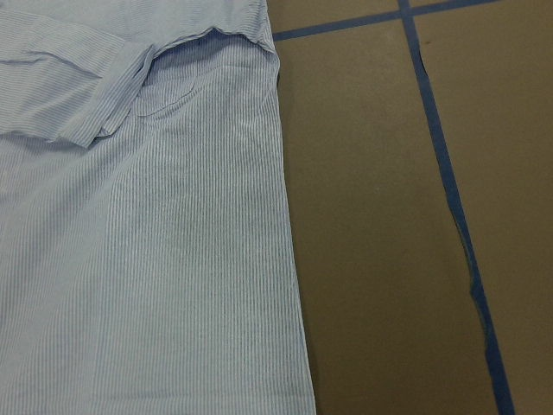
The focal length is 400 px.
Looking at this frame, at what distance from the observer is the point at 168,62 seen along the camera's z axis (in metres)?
0.389

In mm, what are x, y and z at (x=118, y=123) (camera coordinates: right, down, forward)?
(-145, -76, 365)

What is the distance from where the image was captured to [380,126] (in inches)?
13.09

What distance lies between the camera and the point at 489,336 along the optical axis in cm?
26.8

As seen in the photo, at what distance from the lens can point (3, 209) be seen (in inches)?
13.87

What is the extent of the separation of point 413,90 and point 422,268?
0.152 metres

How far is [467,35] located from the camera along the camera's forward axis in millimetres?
349

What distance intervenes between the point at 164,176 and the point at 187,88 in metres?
0.090

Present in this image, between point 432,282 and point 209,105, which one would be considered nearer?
point 432,282

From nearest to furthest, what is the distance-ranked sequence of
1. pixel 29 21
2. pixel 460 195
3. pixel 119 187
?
pixel 460 195 < pixel 119 187 < pixel 29 21

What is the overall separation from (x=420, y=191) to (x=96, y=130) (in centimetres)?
28.5

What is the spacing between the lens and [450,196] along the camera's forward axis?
0.997 ft

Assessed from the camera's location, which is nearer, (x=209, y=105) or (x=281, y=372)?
(x=281, y=372)

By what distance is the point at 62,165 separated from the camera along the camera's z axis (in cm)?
35.9

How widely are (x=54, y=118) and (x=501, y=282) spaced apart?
40.3 centimetres

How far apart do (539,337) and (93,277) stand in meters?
0.326

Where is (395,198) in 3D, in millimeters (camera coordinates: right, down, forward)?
(91, -6, 310)

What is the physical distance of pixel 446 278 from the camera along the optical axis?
0.932 ft

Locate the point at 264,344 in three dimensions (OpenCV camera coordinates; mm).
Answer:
(-9, 99, 286)

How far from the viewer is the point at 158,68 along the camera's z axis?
38.8 cm

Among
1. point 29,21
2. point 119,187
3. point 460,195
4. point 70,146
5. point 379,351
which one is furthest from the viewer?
point 29,21

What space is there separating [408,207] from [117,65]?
30.0cm
